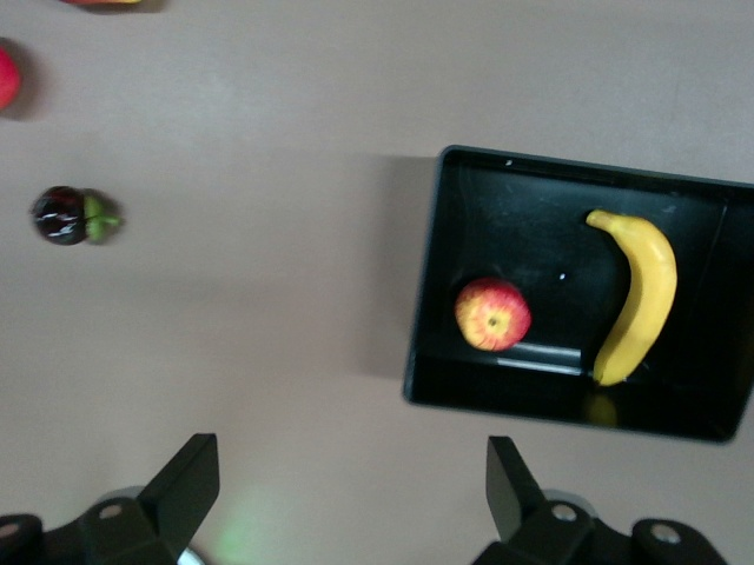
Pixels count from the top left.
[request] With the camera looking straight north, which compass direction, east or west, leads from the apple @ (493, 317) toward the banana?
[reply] east
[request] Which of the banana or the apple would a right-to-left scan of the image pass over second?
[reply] the apple
